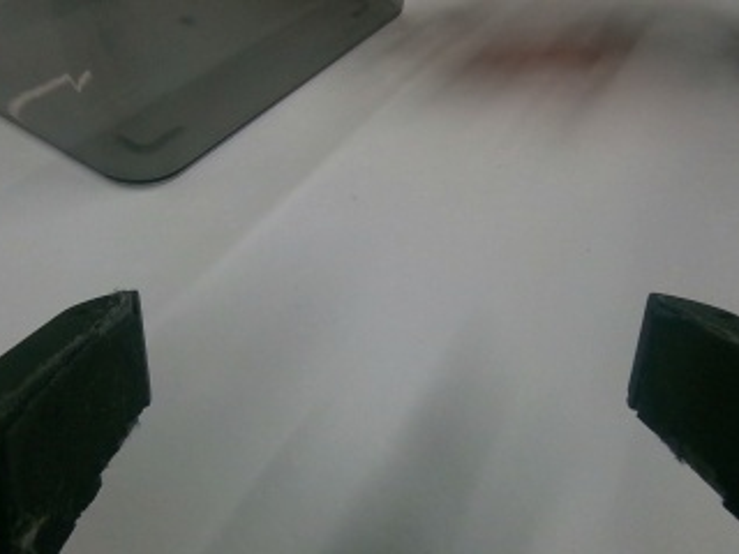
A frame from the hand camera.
I need the actual distance from the surface at (707, 118) to the surface at (174, 98), not the on-screen one.
[a] 15cm
[b] 29cm
[b] 29cm

The surface at (114, 287) and the surface at (633, 63): which is further from the camera?
[a] the surface at (633, 63)
[b] the surface at (114, 287)
[a] the surface at (633, 63)

Which is nearer to us in this shot, the surface at (366, 42) or the surface at (68, 114)?
[a] the surface at (366, 42)
[b] the surface at (68, 114)
[b] the surface at (68, 114)

Compared with the surface at (620, 294), is the surface at (707, 118) closer to the camera?
[a] Yes
[b] No
[b] No

Please tell me the depth of the surface at (174, 98) as seen from the camera.
[a] 53cm
[b] 23cm
[c] 81cm
[d] 35cm
[b] 23cm

Judging from the image, how far is the surface at (366, 42) from the surface at (68, 114)?
[a] 8cm
[b] 35cm
[c] 16cm
[c] 16cm

